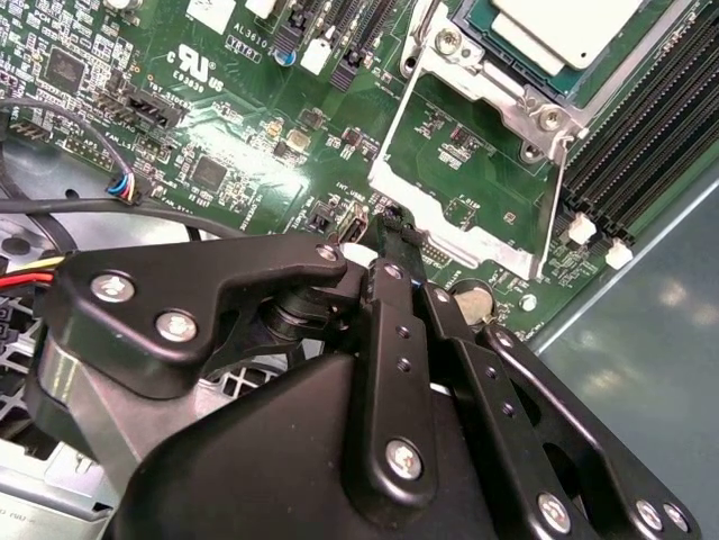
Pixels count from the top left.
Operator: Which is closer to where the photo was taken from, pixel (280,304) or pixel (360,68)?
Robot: pixel (280,304)
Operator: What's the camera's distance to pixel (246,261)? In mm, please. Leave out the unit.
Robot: 95
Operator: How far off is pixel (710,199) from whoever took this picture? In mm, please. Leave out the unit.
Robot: 167
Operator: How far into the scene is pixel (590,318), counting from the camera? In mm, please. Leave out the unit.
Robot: 191
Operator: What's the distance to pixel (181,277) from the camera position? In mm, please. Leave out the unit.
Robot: 81
